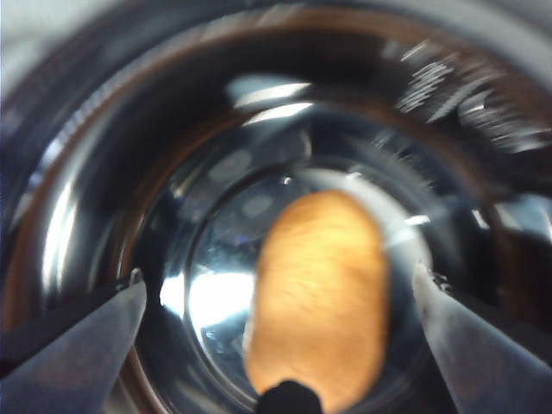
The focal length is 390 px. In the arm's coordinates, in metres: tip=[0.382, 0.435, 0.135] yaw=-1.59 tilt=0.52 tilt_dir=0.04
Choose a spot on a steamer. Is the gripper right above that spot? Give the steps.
Steamer: pixel (104, 172)
Going straight down, the gripper lands at: (283, 279)
Gap right in the image ≈ -0.074 m
Gap up in the image ≈ 0.042 m
Image right, in the arm's axes = (cos(yaw), sin(yaw)) = (cos(-1.59), sin(-1.59)) = (-0.019, -1.000)
Image up, in the arm's axes = (-sin(yaw), cos(yaw)) = (1.000, -0.019)
Move = gap right × image right + gap up × image up = -0.074 × (-0.019, -1.000) + 0.042 × (1.000, -0.019) = (0.043, 0.073) m
Goal = tip + move = (0.382, 0.435) + (0.043, 0.073) = (0.425, 0.508) m
Distance to move = √(0.043² + 0.073²) = 0.085 m
Lined up (within 0.02 m)? 0.085 ≥ 0.02, so no
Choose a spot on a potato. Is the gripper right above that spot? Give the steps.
Potato: pixel (319, 294)
Going straight down, the gripper lands at: (283, 279)
Gap right in the image ≈ 0.014 m
Gap up in the image ≈ -0.005 m
Image right, in the arm's axes = (cos(yaw), sin(yaw)) = (cos(-1.59), sin(-1.59)) = (-0.019, -1.000)
Image up, in the arm's axes = (-sin(yaw), cos(yaw)) = (1.000, -0.019)
Move = gap right × image right + gap up × image up = 0.014 × (-0.019, -1.000) + (-0.005) × (1.000, -0.019) = (-0.005, -0.014) m
Goal = tip + move = (0.382, 0.435) + (-0.005, -0.014) = (0.377, 0.421) m
Distance to move = √((-0.005)² + (-0.014)²) = 0.015 m
Lined up (within 0.02 m)? 0.015 < 0.02, so yes
